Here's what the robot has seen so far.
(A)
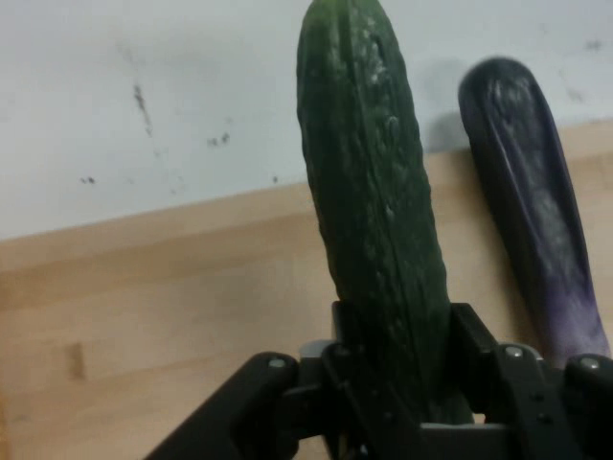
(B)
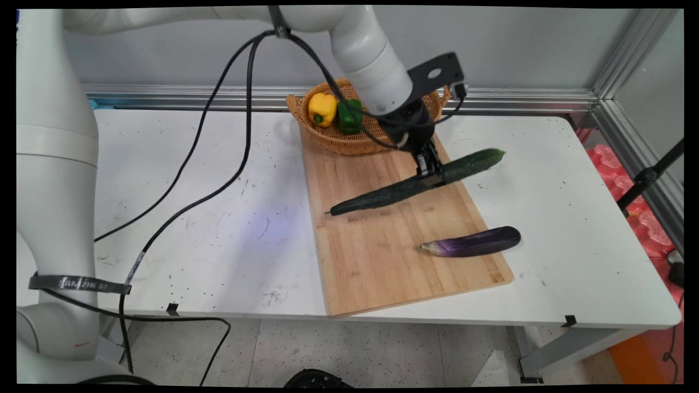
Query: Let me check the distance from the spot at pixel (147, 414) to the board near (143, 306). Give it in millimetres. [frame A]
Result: Around 59 mm.
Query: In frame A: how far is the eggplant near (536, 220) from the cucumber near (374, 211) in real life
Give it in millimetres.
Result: ~183 mm
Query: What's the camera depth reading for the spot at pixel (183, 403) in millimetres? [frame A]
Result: Close to 314 mm.
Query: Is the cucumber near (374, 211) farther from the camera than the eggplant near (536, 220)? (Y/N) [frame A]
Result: N
